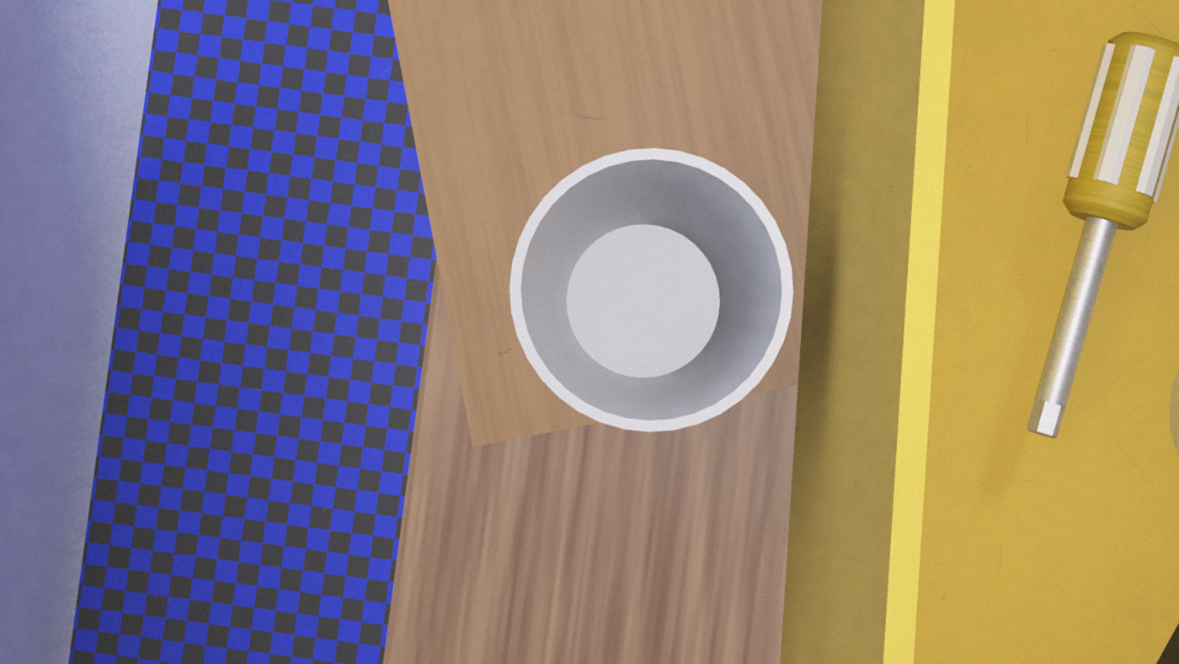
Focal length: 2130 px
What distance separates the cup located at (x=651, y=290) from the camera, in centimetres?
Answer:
Close to 66.6 cm.
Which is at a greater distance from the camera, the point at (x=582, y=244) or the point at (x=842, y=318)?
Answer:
The point at (x=582, y=244) is farther.
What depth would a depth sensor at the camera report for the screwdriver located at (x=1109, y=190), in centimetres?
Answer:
Depth: 64.1 cm.
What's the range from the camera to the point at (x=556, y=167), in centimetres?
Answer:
Looks like 67.1 cm.
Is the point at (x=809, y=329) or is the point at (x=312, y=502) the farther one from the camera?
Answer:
The point at (x=312, y=502) is deeper.
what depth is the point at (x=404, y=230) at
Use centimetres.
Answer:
Looks like 144.7 cm.
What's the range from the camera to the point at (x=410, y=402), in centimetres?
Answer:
Estimated at 144.5 cm.
